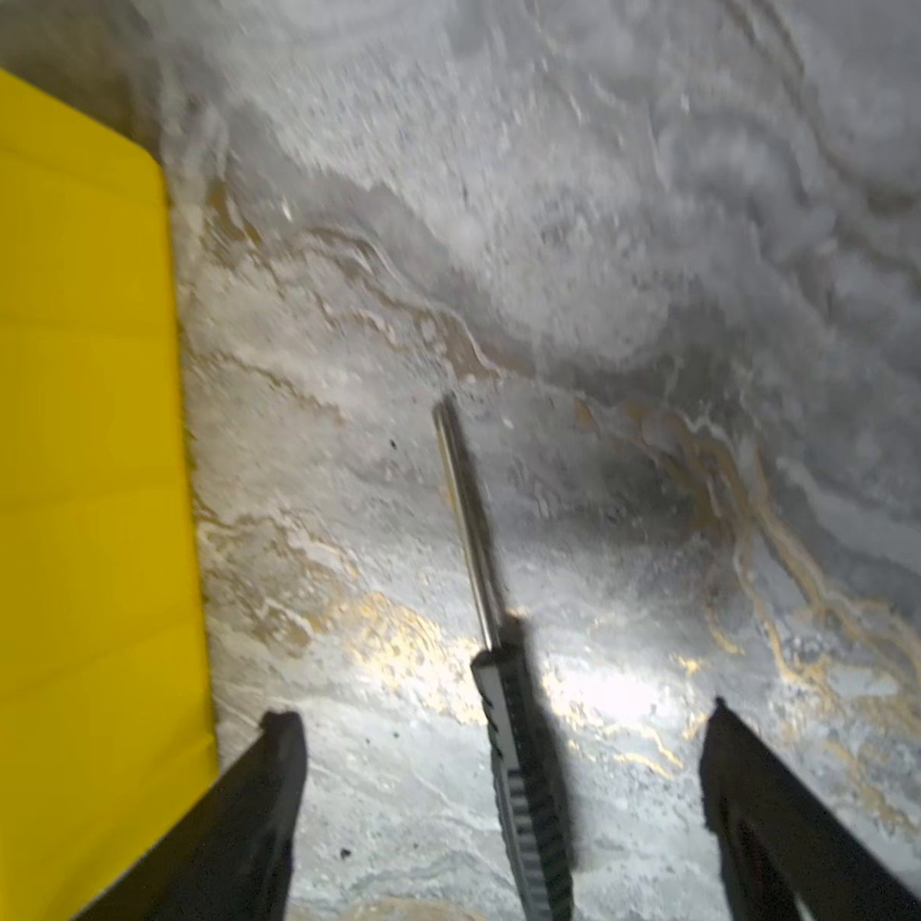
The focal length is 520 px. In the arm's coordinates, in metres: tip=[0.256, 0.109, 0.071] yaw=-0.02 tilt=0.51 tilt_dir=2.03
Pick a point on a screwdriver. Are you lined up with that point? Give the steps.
Screwdriver: at (498, 666)
Where the gripper would land: (569, 630)
Offset right in the image ≈ -0.020 m
Offset up in the image ≈ -0.008 m
Image right, in the arm's axes = (cos(yaw), sin(yaw)) = (cos(-0.02), sin(-0.02)) = (1.000, -0.020)
Image up, in the arm's axes = (-sin(yaw), cos(yaw)) = (0.020, 1.000)
Move = offset right * image right + offset up * image up = -0.020 * (1.000, -0.020) + (-0.008) * (0.020, 1.000) = (-0.020, -0.008) m
Target = tip + move = (0.256, 0.109) + (-0.020, -0.008) = (0.236, 0.101) m
Length of the move = sqrt((-0.020)^2 + (-0.008)^2) = 0.022 m
Lined up (within 0.02 m)? 0.022 >= 0.02, so no
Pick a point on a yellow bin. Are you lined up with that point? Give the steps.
Yellow bin: at (7, 740)
Where the gripper would land: (569, 630)
Offset right in the image ≈ -0.133 m
Offset up in the image ≈ -0.019 m
Image right, in the arm's axes = (cos(yaw), sin(yaw)) = (cos(-0.02), sin(-0.02)) = (1.000, -0.020)
Image up, in the arm's axes = (-sin(yaw), cos(yaw)) = (0.020, 1.000)
Move = offset right * image right + offset up * image up = -0.133 * (1.000, -0.020) + (-0.019) * (0.020, 1.000) = (-0.133, -0.016) m
Target = tip + move = (0.256, 0.109) + (-0.133, -0.016) = (0.123, 0.093) m
Length of the move = sqrt((-0.133)^2 + (-0.016)^2) = 0.134 m
Lined up (within 0.02 m)? 0.134 >= 0.02, so no
